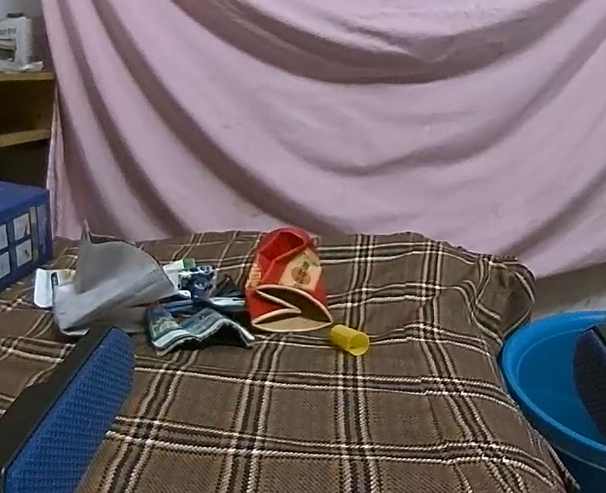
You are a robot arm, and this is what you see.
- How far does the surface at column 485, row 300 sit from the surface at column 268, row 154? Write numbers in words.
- seventy-three centimetres
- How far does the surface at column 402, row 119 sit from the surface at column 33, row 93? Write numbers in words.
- eighty-five centimetres
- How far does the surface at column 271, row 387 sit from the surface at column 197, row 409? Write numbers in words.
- five centimetres
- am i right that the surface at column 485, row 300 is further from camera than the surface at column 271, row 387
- yes
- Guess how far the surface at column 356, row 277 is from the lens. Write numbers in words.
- forty-four centimetres
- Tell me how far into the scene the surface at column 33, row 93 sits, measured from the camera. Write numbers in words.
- one hundred seven centimetres
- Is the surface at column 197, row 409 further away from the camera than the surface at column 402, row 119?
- no
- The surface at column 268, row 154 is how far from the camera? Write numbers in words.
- one hundred eight centimetres
